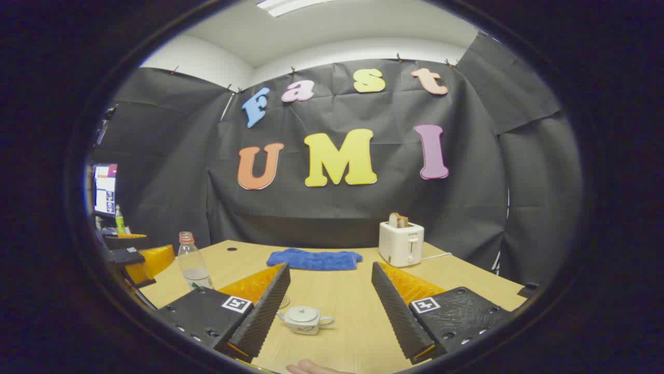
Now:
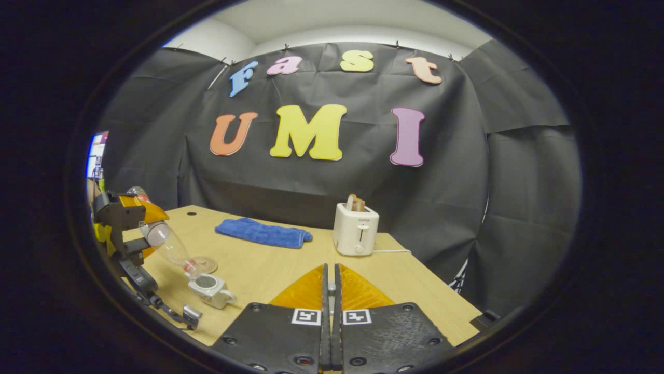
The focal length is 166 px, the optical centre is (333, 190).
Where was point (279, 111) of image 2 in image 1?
[306, 140]
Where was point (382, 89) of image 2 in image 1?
[398, 107]
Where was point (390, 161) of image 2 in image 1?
[421, 177]
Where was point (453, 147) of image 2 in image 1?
[471, 154]
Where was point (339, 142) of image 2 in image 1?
[371, 165]
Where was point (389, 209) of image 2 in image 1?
[425, 220]
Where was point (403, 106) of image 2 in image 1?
[422, 122]
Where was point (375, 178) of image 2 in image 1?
[410, 195]
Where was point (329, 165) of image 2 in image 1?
[366, 189]
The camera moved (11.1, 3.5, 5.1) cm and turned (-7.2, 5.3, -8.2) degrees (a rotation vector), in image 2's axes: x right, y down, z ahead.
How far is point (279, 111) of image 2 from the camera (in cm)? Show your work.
In image 1: (306, 140)
Lens distortion: too large to triangulate
Depth by eye ≈ 75.8 cm
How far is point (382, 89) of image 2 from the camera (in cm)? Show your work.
In image 1: (398, 107)
Lens distortion: too large to triangulate
Depth by eye ≈ 66.1 cm
